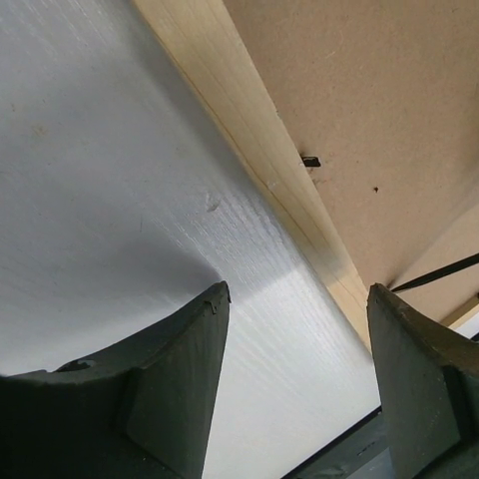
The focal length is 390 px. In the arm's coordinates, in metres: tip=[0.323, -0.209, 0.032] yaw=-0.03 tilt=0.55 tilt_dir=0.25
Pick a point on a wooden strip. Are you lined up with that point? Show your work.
Wooden strip: pixel (196, 32)
Going straight down, the gripper lands at: (270, 261)
Gap right in the picture ≈ -0.018 m
Gap up in the picture ≈ 0.090 m
Picture right, in the arm's axes = (cos(yaw), sin(yaw)) = (cos(-0.03), sin(-0.03)) = (1.000, -0.030)
Picture up, in the arm's axes = (-sin(yaw), cos(yaw)) = (0.030, 1.000)
Move = gap right × picture right + gap up × picture up = -0.018 × (1.000, -0.030) + 0.090 × (0.030, 1.000) = (-0.015, 0.091) m
New position = tip + move = (0.323, -0.209) + (-0.015, 0.091) = (0.308, -0.118) m
Distance to move = √((-0.015)² + 0.091²) = 0.092 m
Lined up (within 0.02 m)? 0.092 ≥ 0.02, so no
